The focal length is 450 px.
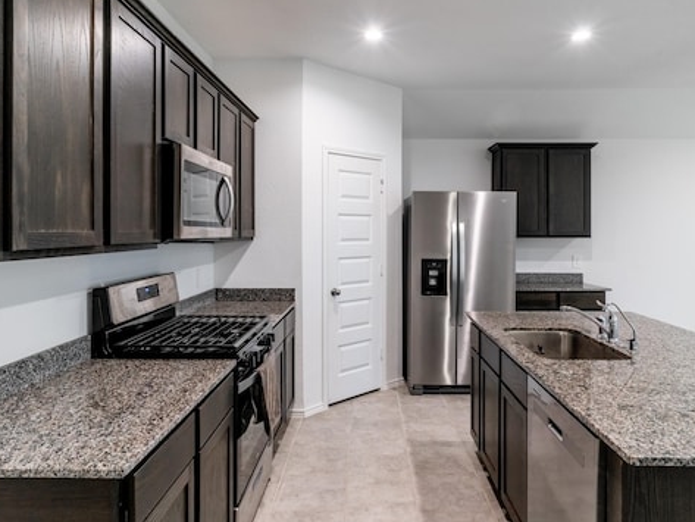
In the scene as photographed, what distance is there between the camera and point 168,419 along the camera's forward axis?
4.48 feet

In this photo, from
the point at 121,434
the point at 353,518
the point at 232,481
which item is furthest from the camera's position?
the point at 353,518

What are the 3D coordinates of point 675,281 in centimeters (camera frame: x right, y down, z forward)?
(376, 24, 491)

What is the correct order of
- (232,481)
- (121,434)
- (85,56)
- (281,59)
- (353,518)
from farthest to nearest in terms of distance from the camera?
(281,59) → (353,518) → (232,481) → (85,56) → (121,434)

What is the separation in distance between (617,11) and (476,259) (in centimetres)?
214

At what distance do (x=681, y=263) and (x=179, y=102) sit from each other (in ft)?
17.7

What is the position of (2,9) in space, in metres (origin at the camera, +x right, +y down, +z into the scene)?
(-0.86, -0.63, 1.18)

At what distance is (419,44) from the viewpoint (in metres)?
3.17

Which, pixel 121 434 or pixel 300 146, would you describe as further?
pixel 300 146

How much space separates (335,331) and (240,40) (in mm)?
2309

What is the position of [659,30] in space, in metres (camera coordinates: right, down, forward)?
(2.08, -1.54, 2.81)

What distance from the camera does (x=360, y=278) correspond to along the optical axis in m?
3.90

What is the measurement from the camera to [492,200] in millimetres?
4033

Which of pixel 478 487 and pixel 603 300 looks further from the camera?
pixel 603 300

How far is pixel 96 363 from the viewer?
6.50ft

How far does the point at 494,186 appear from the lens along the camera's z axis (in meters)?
4.95

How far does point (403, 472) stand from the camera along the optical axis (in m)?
2.74

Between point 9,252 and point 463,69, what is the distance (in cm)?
342

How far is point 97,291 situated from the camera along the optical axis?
6.88 feet

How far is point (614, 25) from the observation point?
279cm

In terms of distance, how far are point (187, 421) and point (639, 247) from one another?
5205 millimetres

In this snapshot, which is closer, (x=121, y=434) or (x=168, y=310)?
(x=121, y=434)

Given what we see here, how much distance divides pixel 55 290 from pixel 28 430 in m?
0.73
